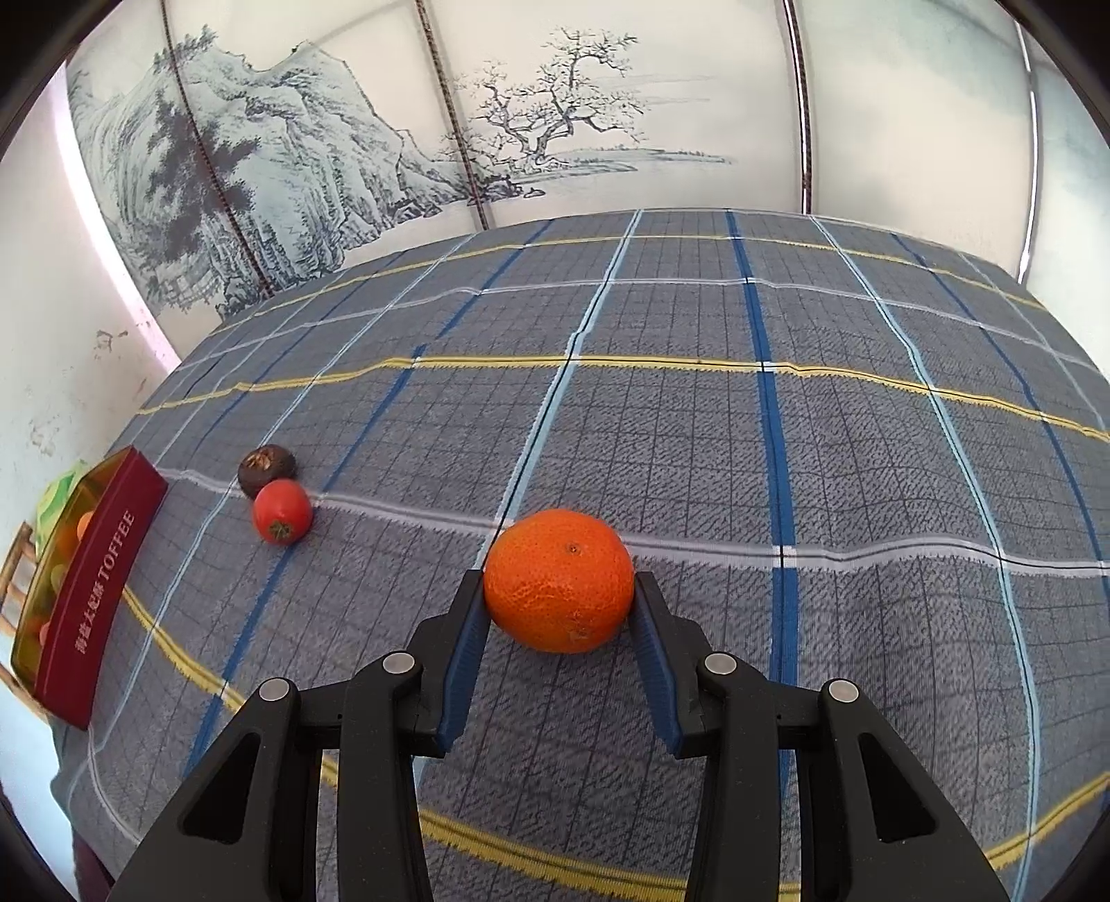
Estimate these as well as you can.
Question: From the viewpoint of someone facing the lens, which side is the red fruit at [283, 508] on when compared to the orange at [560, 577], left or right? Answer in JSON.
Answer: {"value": "right"}

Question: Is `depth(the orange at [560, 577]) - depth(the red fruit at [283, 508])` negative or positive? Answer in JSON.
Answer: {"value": "negative"}

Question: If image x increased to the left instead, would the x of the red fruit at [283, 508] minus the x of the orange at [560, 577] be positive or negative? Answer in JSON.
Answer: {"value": "positive"}

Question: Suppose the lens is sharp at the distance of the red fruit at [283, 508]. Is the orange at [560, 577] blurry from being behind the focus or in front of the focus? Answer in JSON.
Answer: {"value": "in front of the focus"}

